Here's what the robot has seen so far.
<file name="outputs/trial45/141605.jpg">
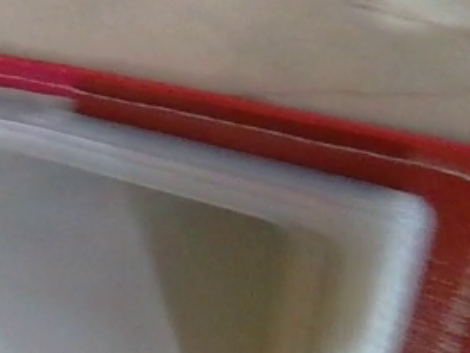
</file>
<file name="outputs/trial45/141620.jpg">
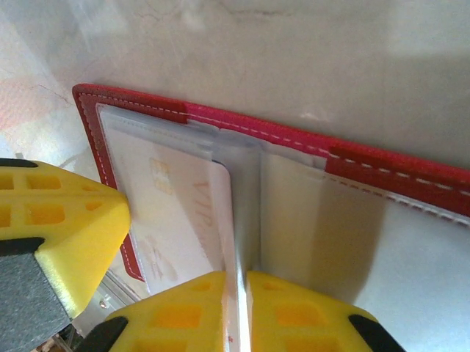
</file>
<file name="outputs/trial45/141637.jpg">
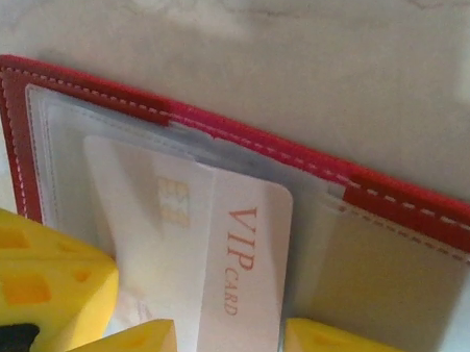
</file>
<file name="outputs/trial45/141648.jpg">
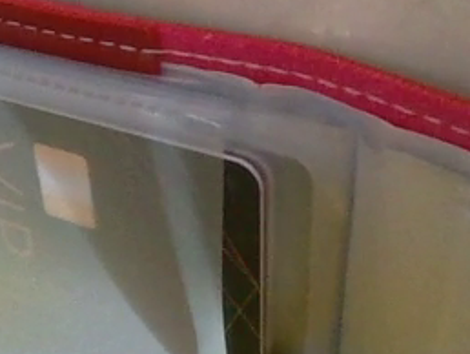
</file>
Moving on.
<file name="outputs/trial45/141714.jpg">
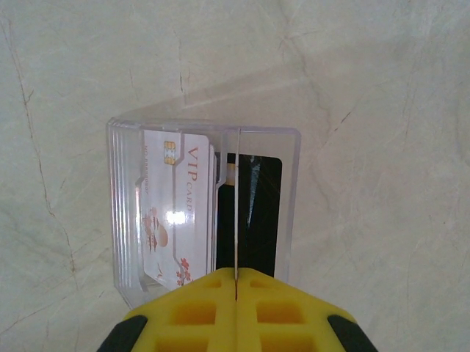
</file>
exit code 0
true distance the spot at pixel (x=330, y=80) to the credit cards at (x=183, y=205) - 134 mm
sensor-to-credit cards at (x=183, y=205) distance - 126 mm
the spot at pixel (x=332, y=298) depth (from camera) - 232 mm
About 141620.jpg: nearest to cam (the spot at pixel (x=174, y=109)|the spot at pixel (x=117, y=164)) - the spot at pixel (x=174, y=109)
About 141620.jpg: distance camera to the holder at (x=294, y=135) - 63 mm
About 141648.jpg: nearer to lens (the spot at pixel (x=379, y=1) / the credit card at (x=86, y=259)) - the spot at pixel (x=379, y=1)
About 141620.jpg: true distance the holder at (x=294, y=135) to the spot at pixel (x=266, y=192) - 18 mm
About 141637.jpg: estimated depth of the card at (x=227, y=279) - 93 mm
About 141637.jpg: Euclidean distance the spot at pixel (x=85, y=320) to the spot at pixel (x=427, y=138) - 77 mm
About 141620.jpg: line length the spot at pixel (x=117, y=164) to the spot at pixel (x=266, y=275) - 67 mm
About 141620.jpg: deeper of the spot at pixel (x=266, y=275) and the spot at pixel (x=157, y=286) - the spot at pixel (x=157, y=286)
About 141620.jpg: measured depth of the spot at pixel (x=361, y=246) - 65 mm
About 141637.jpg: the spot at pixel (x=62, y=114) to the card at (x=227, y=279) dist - 59 mm
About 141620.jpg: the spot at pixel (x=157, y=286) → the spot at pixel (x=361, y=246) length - 101 mm
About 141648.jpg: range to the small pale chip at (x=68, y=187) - 94 mm
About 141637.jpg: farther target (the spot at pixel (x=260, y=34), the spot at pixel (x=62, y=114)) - the spot at pixel (x=62, y=114)
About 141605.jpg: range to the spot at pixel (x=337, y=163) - 84 mm
